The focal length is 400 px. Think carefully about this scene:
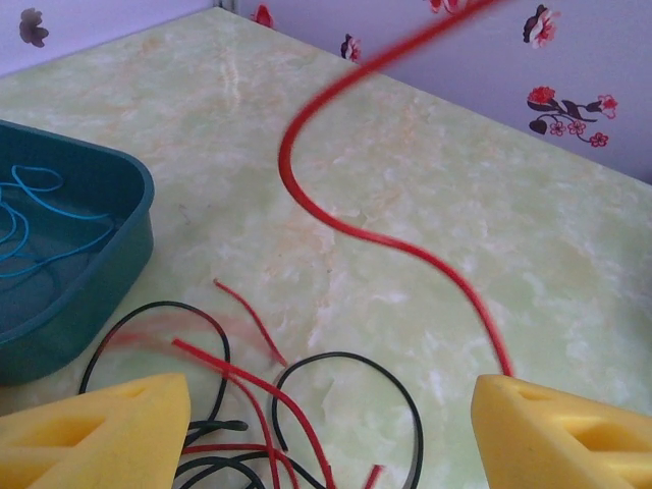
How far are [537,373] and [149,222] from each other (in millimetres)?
292

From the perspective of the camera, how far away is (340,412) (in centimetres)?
24.9

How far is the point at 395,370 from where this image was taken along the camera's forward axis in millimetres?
271

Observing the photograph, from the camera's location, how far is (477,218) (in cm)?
38.2

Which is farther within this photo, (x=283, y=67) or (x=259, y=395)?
(x=283, y=67)

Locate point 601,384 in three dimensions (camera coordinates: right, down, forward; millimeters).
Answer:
(196, 100, 282)

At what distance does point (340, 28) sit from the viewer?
621mm

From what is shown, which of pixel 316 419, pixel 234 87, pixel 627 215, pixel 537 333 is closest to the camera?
pixel 316 419

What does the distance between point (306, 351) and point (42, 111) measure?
1.233 ft

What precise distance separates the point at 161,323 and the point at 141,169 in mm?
107

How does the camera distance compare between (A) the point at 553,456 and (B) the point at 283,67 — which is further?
(B) the point at 283,67

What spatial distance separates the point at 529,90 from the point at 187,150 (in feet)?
1.450

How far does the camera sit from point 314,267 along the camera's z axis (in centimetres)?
32.1

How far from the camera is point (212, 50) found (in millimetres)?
541

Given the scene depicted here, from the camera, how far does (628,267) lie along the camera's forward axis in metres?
0.362

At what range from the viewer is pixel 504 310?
315 millimetres

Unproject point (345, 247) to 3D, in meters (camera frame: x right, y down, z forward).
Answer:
(0.017, 0.002, 0.339)
